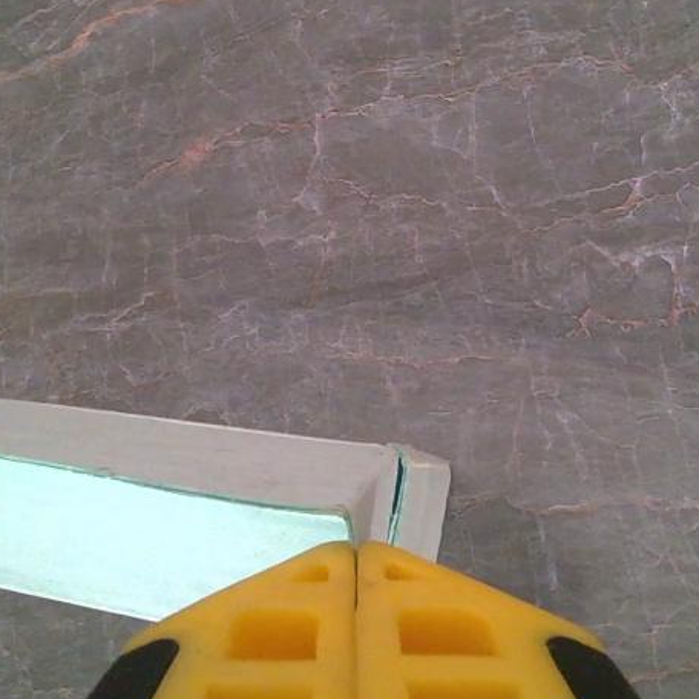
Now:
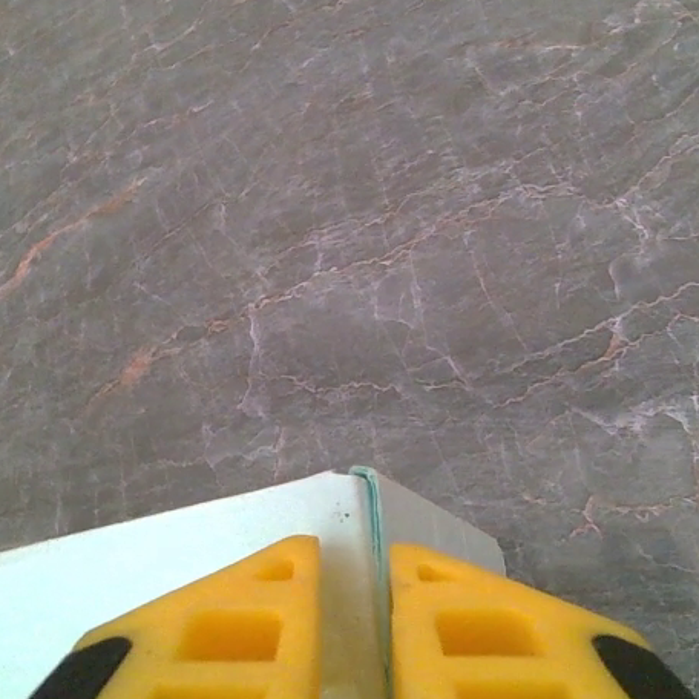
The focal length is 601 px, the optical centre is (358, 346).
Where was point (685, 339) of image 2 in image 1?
[689, 203]
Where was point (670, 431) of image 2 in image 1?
[660, 269]
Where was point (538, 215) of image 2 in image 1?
[592, 84]
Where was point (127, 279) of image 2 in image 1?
[194, 71]
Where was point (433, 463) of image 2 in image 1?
[464, 267]
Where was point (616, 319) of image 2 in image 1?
[638, 179]
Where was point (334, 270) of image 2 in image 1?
[401, 98]
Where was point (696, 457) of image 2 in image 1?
[676, 291]
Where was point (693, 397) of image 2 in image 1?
[684, 247]
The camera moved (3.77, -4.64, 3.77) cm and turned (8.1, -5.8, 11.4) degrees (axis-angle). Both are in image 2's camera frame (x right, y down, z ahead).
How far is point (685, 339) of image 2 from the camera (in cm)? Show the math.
In image 1: (689, 203)
Lens distortion: small
Corrected for the turn = (689, 203) rotated by (-8.1, 5.8, -11.4) degrees = (732, 214)
Parallax in y = 214 - 339 = -125 px
Pixels from centre = 214 - 346 = -132 px
Depth = (focal length * move down - pixels from centre * move ahead) / parallax = (601 * (-4.64) - (-132) * 3.77) / (-125) = (-2788.64 - (-497.64)) / (-125) = -2291 / (-125) = 18.3 cm
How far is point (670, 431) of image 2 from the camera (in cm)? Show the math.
In image 1: (660, 269)
Lens distortion: small
Corrected for the turn = (660, 269) rotated by (-8.1, 5.8, -11.4) degrees = (721, 285)
Parallax in y = 285 - 431 = -146 px
Pixels from centre = 285 - 346 = -61 px
Depth = (focal length * move down - pixels from centre * move ahead) / parallax = (601 * (-4.64) - (-61) * 3.77) / (-146) = (-2788.64 - (-229.97)) / (-146) = -2558.67 / (-146) = 17.5 cm
